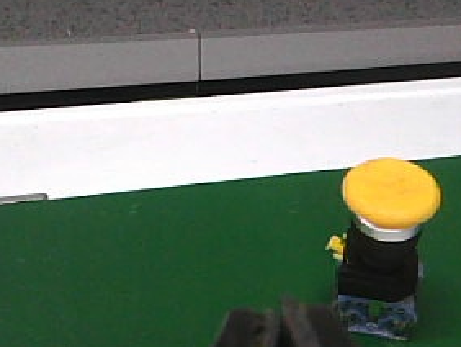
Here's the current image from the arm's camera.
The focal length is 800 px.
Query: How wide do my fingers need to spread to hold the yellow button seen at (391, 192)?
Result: 3.8 cm
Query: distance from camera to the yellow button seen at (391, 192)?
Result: 31.3 cm
